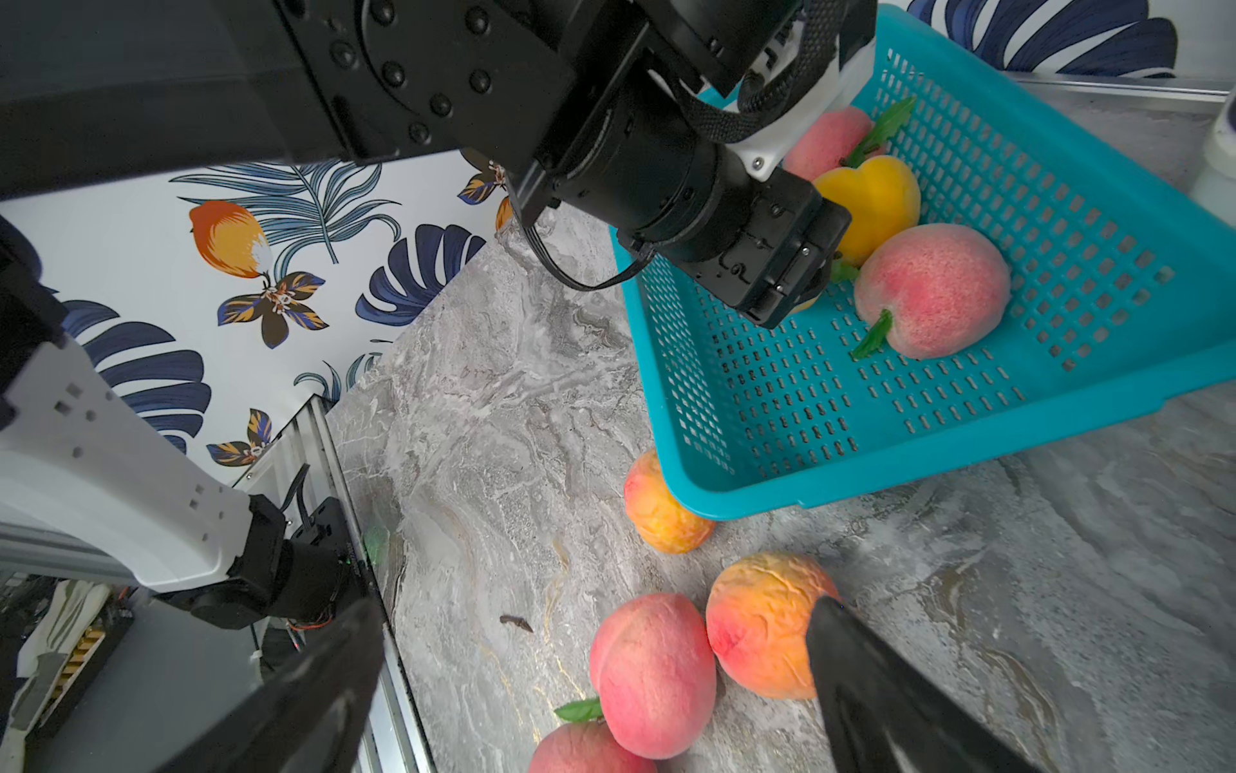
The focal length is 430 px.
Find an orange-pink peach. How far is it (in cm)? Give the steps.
Position in the image: (649, 664)
Endpoints: (599, 694), (713, 659)
Span in pixels = √((713 - 599)² + (694 - 659)²) = 119 px
Actual span ≈ 6.5 cm
Depth = focal length · actual span / span in pixels = 430 · 6.5 / 119 = 23.5 cm
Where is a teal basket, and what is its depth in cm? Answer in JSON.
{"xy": [783, 425], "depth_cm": 33.0}
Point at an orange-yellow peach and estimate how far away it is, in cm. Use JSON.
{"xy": [766, 594], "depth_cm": 22.6}
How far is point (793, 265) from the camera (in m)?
0.235
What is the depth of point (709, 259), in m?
0.241
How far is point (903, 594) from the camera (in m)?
0.254
